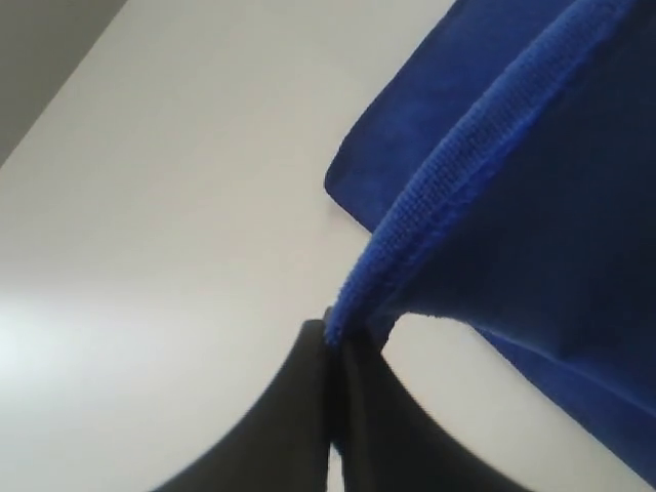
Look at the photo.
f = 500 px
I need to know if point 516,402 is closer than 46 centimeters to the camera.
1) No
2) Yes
2) Yes

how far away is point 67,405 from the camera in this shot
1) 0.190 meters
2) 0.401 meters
2) 0.401 meters

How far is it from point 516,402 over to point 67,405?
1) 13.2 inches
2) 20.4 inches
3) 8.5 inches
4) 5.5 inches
1) 13.2 inches

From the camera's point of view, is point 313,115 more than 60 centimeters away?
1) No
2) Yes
1) No

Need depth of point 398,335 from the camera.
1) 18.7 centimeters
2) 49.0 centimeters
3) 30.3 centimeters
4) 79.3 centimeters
3) 30.3 centimeters

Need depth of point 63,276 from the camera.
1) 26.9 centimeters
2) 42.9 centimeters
2) 42.9 centimeters

